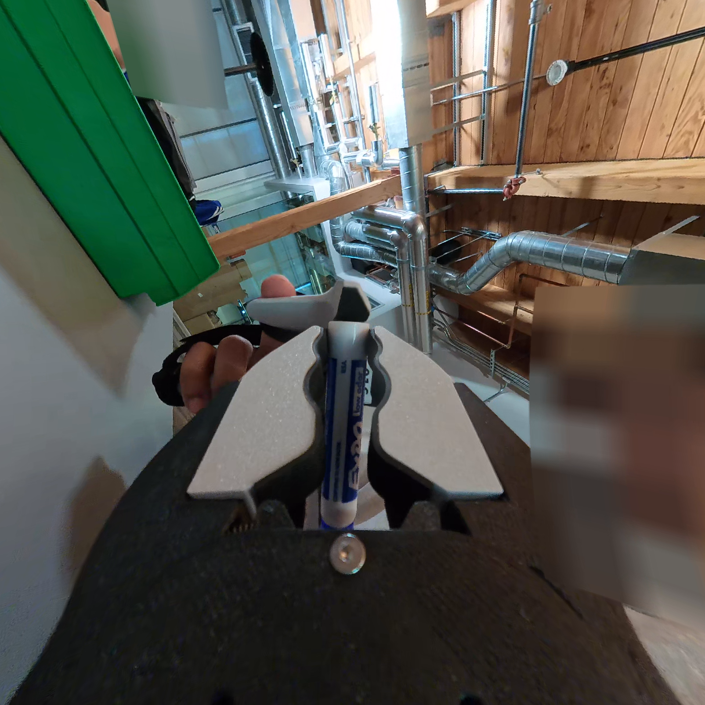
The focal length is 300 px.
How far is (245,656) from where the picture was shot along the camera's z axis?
1.56 inches

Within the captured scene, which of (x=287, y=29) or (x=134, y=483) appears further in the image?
(x=287, y=29)

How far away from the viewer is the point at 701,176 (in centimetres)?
145.8

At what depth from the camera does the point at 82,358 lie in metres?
0.19

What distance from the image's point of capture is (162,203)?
0.910ft

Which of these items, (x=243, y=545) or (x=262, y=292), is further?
(x=262, y=292)

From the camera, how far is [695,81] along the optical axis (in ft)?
5.14

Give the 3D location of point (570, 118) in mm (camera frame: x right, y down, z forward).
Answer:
(1551, -1663, 2105)

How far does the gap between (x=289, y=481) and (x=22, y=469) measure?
12.8 centimetres

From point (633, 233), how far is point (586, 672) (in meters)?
2.92

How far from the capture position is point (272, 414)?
0.271 feet

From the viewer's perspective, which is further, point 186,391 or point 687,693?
point 687,693

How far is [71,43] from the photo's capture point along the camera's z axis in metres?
0.22

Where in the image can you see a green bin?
(95, 152)

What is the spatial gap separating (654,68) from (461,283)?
1.58 metres

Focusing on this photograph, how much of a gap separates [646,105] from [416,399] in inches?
111.29

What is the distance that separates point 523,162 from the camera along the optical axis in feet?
8.21

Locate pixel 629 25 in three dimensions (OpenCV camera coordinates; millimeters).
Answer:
(1577, -1859, 1684)
